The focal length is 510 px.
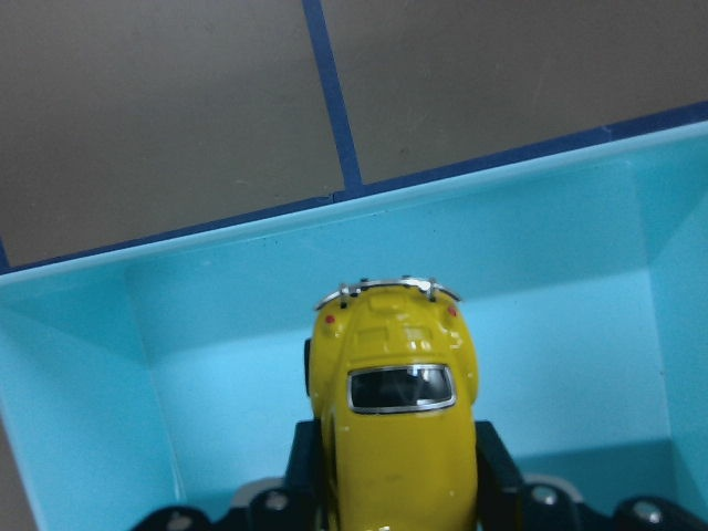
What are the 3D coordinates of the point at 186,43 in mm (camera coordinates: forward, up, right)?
(296, 128, -98)

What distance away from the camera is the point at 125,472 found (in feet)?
0.972

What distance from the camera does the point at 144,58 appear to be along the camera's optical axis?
30.1cm

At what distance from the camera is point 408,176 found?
0.933 feet

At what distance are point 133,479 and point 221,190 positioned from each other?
178 millimetres

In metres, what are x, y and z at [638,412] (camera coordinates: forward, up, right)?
(0.285, -0.081, 0.157)

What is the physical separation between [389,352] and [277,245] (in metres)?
0.181

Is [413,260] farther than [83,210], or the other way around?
[83,210]

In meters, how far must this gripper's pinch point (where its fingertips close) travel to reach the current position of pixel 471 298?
0.143

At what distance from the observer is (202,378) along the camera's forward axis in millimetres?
325

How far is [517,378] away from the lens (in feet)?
0.959

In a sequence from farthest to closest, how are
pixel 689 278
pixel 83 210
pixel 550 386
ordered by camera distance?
pixel 83 210 > pixel 550 386 > pixel 689 278

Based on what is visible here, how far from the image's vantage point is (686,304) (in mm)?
266

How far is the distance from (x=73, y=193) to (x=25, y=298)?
0.098m

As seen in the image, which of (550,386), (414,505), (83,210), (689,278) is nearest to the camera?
(414,505)

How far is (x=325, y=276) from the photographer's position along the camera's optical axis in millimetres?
298

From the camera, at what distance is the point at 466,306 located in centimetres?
28.9

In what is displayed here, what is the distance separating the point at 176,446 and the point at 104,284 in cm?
11.6

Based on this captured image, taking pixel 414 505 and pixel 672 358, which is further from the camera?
pixel 672 358

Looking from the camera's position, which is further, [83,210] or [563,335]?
[83,210]

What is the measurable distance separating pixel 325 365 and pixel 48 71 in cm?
28.9

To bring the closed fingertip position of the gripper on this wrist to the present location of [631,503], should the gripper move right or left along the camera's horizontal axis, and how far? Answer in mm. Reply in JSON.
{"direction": "right", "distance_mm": 46}

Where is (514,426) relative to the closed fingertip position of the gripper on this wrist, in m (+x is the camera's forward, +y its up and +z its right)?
(0.137, -0.035, 0.080)

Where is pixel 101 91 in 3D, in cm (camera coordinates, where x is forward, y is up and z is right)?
(30.9, 10.5, -15.4)

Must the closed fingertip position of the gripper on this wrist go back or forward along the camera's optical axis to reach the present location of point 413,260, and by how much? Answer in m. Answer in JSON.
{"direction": "forward", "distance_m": 0.128}

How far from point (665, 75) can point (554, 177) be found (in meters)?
0.072

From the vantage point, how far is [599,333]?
11.08 inches
